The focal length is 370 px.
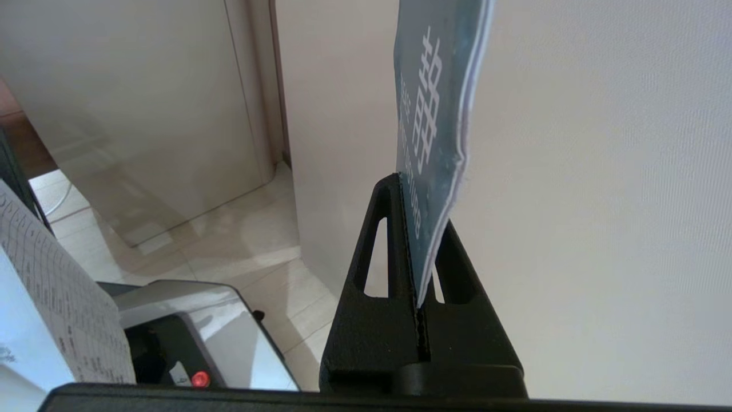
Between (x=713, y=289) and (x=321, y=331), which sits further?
(x=321, y=331)

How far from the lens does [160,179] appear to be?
0.91 m

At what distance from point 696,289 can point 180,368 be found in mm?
691

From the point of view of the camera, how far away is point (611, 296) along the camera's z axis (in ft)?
1.13

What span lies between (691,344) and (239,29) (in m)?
0.90

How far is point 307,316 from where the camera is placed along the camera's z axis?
91.9 cm

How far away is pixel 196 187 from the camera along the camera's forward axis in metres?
1.00

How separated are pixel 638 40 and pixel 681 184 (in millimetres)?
103

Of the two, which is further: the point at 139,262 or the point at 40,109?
the point at 139,262

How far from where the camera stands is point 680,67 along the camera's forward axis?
216 millimetres

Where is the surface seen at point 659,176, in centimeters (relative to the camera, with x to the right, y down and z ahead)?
(20.6, -1.9, 25.6)

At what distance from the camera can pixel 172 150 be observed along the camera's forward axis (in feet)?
2.90

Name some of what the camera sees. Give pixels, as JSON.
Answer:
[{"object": "sign", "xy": [434, 143]}]

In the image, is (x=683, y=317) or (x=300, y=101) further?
(x=300, y=101)

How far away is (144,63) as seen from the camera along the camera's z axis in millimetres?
727

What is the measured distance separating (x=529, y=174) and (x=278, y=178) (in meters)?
0.92

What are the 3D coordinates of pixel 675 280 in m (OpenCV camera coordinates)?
(0.245, 0.061, 0.289)

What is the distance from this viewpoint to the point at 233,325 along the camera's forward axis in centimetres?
68.1
